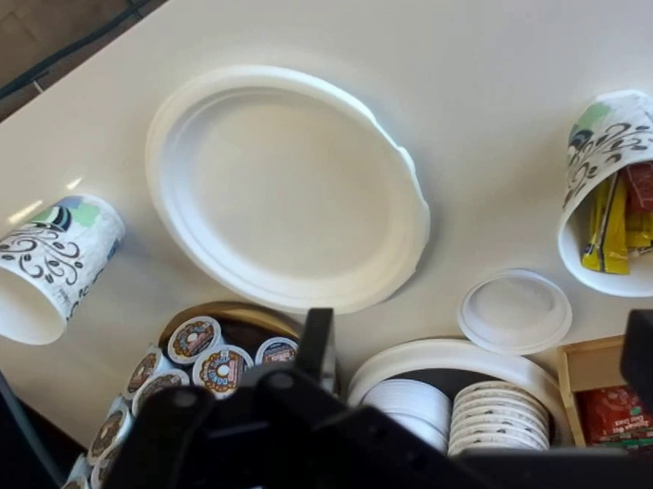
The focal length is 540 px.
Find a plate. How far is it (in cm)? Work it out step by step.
Pixel: (291, 204)
Opposite edges: (186, 84), (385, 297)
Apparent span = √((385 - 186)² + (297 - 84)²) = 291 px
Real span ≈ 22.1 cm
Depth = focal length × real span / apparent span = 540 × 22.1 / 291 = 41.0 cm
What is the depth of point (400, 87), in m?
0.362
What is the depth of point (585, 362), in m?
0.465
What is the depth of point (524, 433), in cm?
46.3
